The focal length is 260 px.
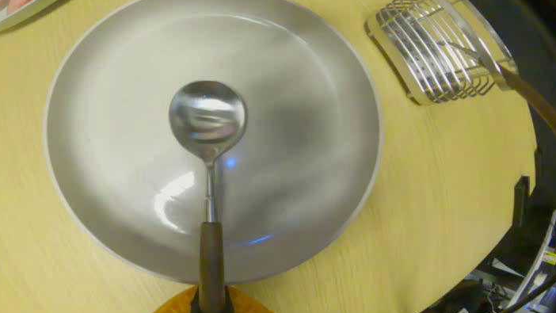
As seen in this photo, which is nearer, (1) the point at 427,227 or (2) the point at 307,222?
(2) the point at 307,222

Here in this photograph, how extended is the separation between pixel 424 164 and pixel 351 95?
105 mm

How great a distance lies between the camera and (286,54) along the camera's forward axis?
0.591 ft

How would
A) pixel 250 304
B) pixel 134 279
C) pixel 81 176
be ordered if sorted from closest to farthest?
pixel 250 304, pixel 81 176, pixel 134 279

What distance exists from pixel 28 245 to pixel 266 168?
0.21 meters

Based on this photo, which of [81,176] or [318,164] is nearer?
[81,176]

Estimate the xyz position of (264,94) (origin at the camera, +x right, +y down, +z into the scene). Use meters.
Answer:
(-0.008, -0.049, 0.176)

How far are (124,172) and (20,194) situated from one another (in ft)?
0.35

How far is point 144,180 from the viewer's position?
0.15m

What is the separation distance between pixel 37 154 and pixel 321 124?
0.22 meters

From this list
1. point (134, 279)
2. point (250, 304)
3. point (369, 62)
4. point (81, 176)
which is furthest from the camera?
point (369, 62)

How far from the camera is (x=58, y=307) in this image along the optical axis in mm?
126

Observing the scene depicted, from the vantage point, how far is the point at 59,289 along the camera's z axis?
0.427ft

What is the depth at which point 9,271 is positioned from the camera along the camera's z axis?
0.376 feet

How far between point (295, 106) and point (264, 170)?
56 mm

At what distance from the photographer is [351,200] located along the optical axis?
0.16 meters

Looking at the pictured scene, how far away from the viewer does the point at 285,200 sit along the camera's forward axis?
0.552ft

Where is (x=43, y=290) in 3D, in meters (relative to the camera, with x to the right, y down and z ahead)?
(-0.196, 0.130, 0.125)

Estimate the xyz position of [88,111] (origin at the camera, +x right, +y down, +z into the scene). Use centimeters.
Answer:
(-12.4, -4.0, 13.9)

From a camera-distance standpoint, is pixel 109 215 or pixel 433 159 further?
pixel 433 159

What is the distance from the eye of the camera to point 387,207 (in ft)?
0.65

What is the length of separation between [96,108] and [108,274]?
0.14 metres

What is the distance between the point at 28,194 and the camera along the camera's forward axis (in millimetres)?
131
